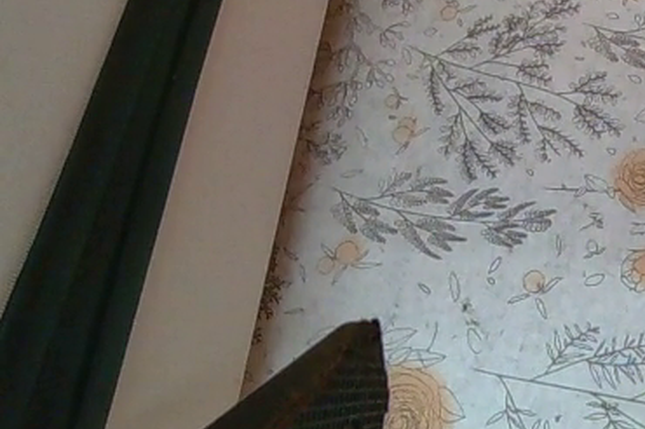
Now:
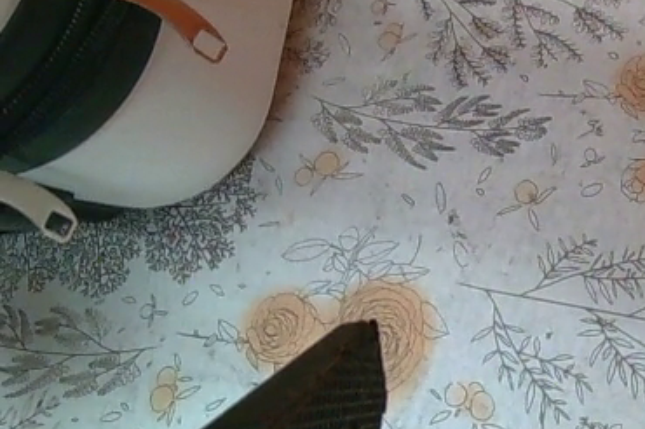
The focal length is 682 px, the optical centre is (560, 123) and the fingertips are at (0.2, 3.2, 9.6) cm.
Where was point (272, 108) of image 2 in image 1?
[294, 199]
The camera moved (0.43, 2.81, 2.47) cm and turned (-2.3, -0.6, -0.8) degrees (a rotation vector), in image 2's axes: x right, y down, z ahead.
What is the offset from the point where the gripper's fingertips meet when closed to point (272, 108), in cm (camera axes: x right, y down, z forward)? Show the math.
In image 1: (294, 199)
Lens distortion: small
With the camera's turn undone = (294, 199) rotated by (2.3, 0.6, 0.8) degrees = (302, 168)
Disparity in y = 168 - 108 = 60 px
Pixels from centre = 168 - 123 = 45 px
Depth = (focal length * move down - pixels from centre * move ahead) / disparity = (682 * 2.81 - 45 * 2.47) / 60 = (1916.42 - 111.15) / 60 = 1805.27 / 60 = 30.1 cm
Right of the camera = (x - centre x) * depth / focal length = (272 - 560) * 30.1 / 682 = -12.7 cm
Down from the camera = (y - centre y) * depth / focal length = (108 - 123) * 30.1 / 682 = -0.7 cm
Offset = (right, down, depth) - fingertips = (-12.7, -0.7, 30.1) - (0.2, 3.2, 9.6) = (-12.9, -3.9, 20.5) cm
Between the fingers? no
